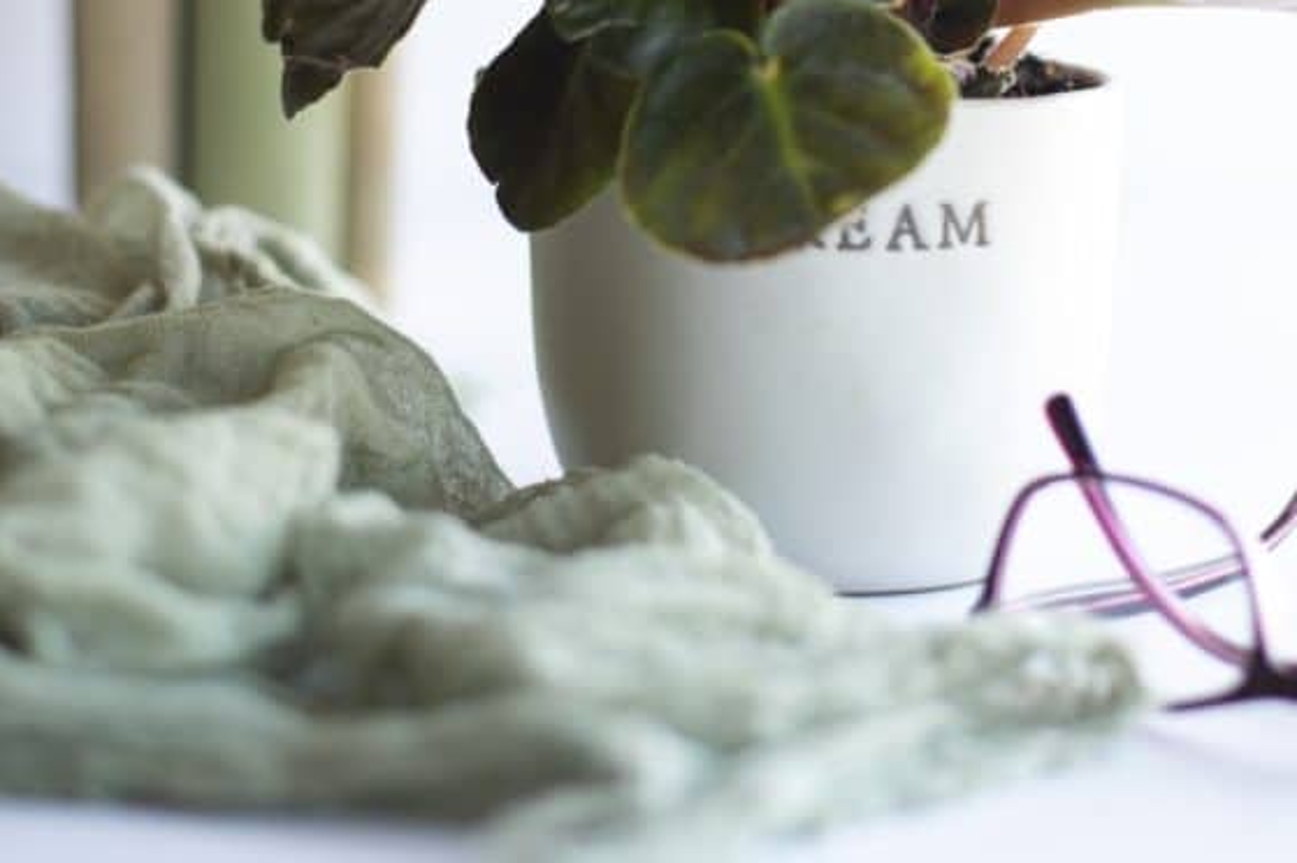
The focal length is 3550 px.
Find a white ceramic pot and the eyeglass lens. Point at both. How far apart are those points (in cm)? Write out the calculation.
White ceramic pot: pixel (857, 344), depth ≈ 59.3 cm
Eyeglass lens: pixel (1107, 588), depth ≈ 60.1 cm
Offset in the image plane ≈ 6.0 cm
Depth offset = 60.1 - 59.3 = 0.8 cm
Total distance = sqrt(offset in the image plane^2 + depth offset^2) = sqrt(6.0^2 + 0.8^2) = 6.1 cm
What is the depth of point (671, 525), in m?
0.547
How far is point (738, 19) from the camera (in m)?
0.571
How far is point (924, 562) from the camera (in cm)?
60.7
